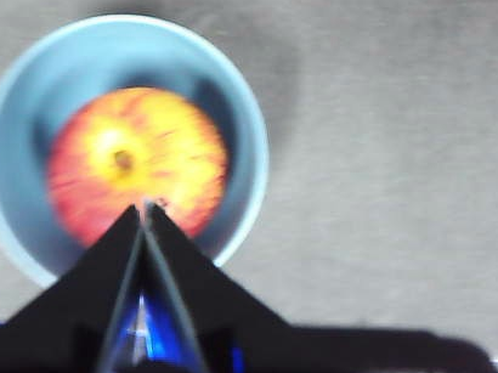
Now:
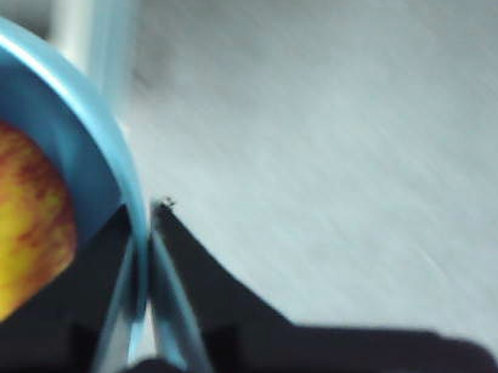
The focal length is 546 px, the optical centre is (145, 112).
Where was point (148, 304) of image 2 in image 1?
on the gripper
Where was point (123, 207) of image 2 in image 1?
on the gripper
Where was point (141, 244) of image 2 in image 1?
on the gripper
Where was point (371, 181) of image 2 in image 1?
out of view
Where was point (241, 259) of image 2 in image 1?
out of view
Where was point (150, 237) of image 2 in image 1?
on the gripper
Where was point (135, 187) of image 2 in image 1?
moved
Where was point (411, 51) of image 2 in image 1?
out of view
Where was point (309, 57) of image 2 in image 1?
out of view
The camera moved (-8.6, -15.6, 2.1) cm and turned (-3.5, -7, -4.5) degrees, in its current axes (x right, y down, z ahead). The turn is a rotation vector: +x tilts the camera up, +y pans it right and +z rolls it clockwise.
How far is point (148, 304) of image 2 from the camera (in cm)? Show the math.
In image 1: it moves with the camera, so can't triangulate
Depth: about 11.6 cm
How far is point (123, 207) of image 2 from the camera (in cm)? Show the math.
In image 1: it moves with the camera, so can't triangulate
Depth: about 12.3 cm
